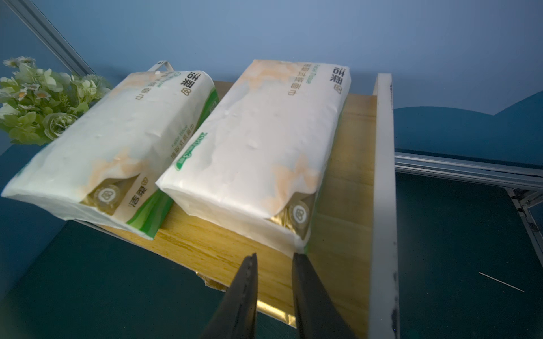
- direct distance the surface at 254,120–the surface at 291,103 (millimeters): 28
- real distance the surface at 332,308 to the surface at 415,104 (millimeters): 450
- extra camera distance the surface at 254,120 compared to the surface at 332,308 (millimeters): 64
